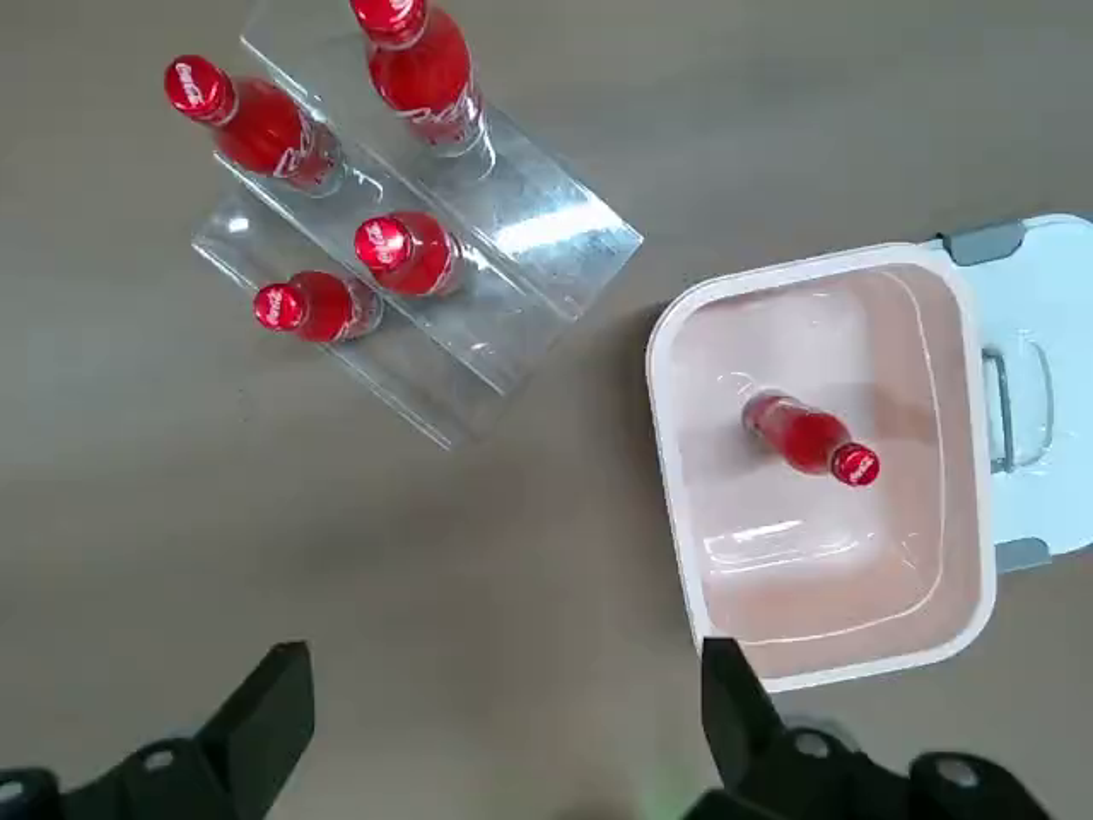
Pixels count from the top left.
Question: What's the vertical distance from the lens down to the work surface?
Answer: 60.8 centimetres.

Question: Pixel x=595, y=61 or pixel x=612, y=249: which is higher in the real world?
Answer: Pixel x=612, y=249.

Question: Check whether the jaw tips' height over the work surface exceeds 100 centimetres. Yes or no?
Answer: No.

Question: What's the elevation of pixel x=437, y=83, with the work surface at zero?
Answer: 26.9 centimetres.

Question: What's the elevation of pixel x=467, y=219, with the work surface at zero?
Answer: 11.4 centimetres.

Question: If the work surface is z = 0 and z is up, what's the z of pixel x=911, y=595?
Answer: 7.1 centimetres.

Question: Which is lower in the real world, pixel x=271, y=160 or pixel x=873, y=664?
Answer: Pixel x=873, y=664.

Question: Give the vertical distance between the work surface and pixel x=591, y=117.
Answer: 0.0 centimetres.

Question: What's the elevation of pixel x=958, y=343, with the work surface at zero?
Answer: 12.7 centimetres.

